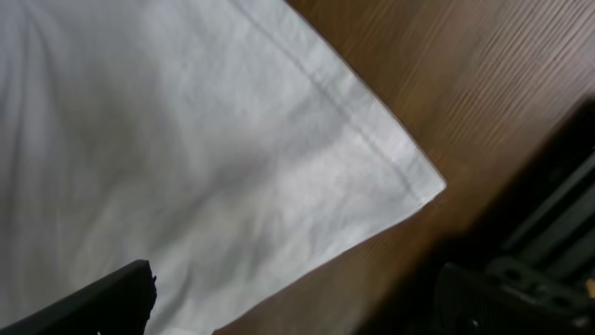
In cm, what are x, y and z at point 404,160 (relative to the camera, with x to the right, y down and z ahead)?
(7.1, -0.4, 19.4)

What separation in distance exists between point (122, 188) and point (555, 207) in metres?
0.292

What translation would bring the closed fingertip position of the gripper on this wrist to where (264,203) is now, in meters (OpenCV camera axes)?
(-0.022, -0.008, 0.124)

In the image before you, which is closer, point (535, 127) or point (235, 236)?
point (535, 127)

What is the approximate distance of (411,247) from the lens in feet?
0.710

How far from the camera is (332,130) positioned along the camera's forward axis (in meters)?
0.194

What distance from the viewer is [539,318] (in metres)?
0.060

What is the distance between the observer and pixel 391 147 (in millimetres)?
192

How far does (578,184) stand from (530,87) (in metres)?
0.060

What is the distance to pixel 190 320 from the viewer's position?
0.897ft

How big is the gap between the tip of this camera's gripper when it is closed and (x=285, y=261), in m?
0.145

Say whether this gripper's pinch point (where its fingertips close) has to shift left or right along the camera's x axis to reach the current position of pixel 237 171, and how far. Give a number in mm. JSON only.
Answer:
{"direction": "left", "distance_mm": 40}

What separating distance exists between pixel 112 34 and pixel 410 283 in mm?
271

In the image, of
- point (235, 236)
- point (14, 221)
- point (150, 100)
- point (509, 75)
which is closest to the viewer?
point (509, 75)

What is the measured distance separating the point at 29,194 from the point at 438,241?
1.076 ft

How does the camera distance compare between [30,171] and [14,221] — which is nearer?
[30,171]

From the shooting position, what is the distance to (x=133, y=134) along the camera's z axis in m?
0.216

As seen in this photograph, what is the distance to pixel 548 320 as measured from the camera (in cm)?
6.0

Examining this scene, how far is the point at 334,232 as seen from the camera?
21.9 cm

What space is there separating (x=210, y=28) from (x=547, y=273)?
25.0 cm

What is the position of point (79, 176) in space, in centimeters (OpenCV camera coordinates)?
(-17.0, 0.8, 23.6)

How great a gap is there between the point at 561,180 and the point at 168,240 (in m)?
0.271

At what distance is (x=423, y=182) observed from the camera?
0.197m

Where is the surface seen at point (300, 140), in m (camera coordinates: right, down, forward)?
(0.004, -0.017, 0.199)

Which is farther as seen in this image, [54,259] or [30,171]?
[54,259]

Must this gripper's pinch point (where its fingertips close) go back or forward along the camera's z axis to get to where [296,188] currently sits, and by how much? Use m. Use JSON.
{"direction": "forward", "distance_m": 0.116}

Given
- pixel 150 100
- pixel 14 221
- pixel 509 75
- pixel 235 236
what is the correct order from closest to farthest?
pixel 509 75 < pixel 150 100 < pixel 235 236 < pixel 14 221
